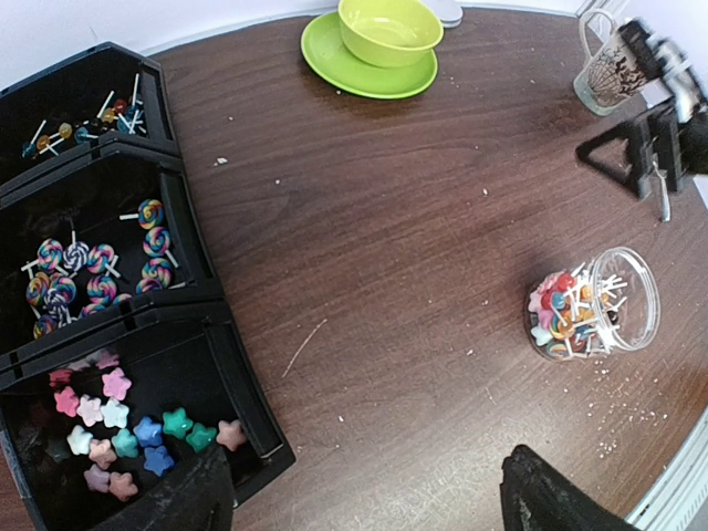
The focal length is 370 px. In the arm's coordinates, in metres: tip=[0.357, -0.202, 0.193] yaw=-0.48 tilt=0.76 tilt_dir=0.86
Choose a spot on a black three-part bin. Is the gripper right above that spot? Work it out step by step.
Black three-part bin: pixel (77, 179)
Spot straight below the gripper: (316, 421)
Gap right in the image ≈ -0.188 m
Gap up in the image ≈ 0.150 m
Image right, in the arm's axes = (cos(yaw), sin(yaw)) = (cos(-0.48), sin(-0.48)) = (0.887, -0.462)
Image up, in the arm's axes = (-sin(yaw), cos(yaw)) = (0.462, 0.887)
Move = gap right × image right + gap up × image up = -0.188 × (0.887, -0.462) + 0.150 × (0.462, 0.887) = (-0.097, 0.220) m
New position = tip + move = (0.357, -0.202) + (-0.097, 0.220) = (0.260, 0.018) m
Distance to move = √((-0.097)² + 0.220²) = 0.240 m
Lined up (within 0.02 m)? 0.240 ≥ 0.02, so no
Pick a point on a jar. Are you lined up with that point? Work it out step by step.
Jar: pixel (595, 309)
Spot straight below the gripper: (316, 421)
Gap right in the image ≈ 0.200 m
Gap up in the image ≈ 0.076 m
Image right, in the arm's axes = (cos(yaw), sin(yaw)) = (cos(-0.48), sin(-0.48)) = (0.887, -0.462)
Image up, in the arm's axes = (-sin(yaw), cos(yaw)) = (0.462, 0.887)
Move = gap right × image right + gap up × image up = 0.200 × (0.887, -0.462) + 0.076 × (0.462, 0.887) = (0.213, -0.025) m
New position = tip + move = (0.357, -0.202) + (0.213, -0.025) = (0.570, -0.227) m
Distance to move = √(0.213² + (-0.025)²) = 0.214 m
Lined up (within 0.02 m)? 0.214 ≥ 0.02, so no
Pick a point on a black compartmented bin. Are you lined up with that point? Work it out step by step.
Black compartmented bin: pixel (185, 360)
Spot straight below the gripper: (316, 421)
Gap right in the image ≈ -0.101 m
Gap up in the image ≈ 0.040 m
Image right, in the arm's axes = (cos(yaw), sin(yaw)) = (cos(-0.48), sin(-0.48)) = (0.887, -0.462)
Image up, in the arm's axes = (-sin(yaw), cos(yaw)) = (0.462, 0.887)
Move = gap right × image right + gap up × image up = -0.101 × (0.887, -0.462) + 0.040 × (0.462, 0.887) = (-0.071, 0.082) m
New position = tip + move = (0.357, -0.202) + (-0.071, 0.082) = (0.286, -0.120) m
Distance to move = √((-0.071)² + 0.082²) = 0.108 m
Lined up (within 0.02 m)? 0.108 ≥ 0.02, so no
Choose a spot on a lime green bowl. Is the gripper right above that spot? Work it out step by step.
Lime green bowl: pixel (389, 33)
Spot straight below the gripper: (316, 421)
Gap right in the image ≈ 0.057 m
Gap up in the image ≈ 0.401 m
Image right, in the arm's axes = (cos(yaw), sin(yaw)) = (cos(-0.48), sin(-0.48)) = (0.887, -0.462)
Image up, in the arm's axes = (-sin(yaw), cos(yaw)) = (0.462, 0.887)
Move = gap right × image right + gap up × image up = 0.057 × (0.887, -0.462) + 0.401 × (0.462, 0.887) = (0.236, 0.329) m
New position = tip + move = (0.357, -0.202) + (0.236, 0.329) = (0.593, 0.127) m
Distance to move = √(0.236² + 0.329²) = 0.405 m
Lined up (within 0.02 m)? 0.405 ≥ 0.02, so no
